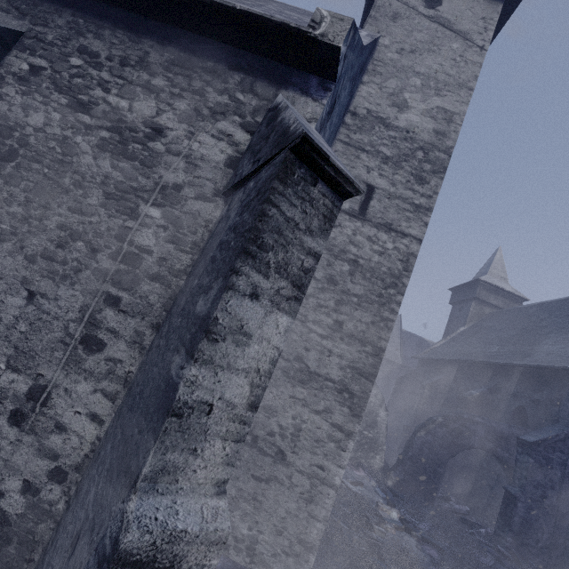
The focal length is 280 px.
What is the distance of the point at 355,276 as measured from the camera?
5703 millimetres

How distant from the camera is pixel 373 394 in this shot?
13.2 m

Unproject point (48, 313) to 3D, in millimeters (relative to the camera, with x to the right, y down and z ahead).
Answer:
(-2570, 315, 3098)

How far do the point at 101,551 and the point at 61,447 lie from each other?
169cm

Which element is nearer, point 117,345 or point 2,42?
point 117,345

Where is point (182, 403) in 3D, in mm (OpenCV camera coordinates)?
(-614, 716, 1717)

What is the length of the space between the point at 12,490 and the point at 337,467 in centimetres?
435

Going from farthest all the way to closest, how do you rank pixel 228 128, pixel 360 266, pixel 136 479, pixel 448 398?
pixel 448 398, pixel 360 266, pixel 228 128, pixel 136 479

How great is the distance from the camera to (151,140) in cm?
360

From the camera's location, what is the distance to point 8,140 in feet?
11.7

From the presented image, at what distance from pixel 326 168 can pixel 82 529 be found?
3151 mm

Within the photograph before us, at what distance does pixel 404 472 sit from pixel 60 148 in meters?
14.3

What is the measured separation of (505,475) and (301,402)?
12.5 m

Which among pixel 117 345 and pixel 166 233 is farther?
pixel 166 233

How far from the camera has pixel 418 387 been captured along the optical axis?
22156mm

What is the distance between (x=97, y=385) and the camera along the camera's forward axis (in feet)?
9.63

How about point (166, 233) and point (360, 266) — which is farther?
point (360, 266)

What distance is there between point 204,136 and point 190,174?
566 millimetres

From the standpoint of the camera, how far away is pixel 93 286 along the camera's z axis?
317cm

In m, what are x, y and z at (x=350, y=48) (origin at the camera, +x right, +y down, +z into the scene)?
(0.90, -3.21, 3.87)

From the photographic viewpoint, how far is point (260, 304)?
6.51 feet

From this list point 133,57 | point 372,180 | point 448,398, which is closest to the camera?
point 133,57

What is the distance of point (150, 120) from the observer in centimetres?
366
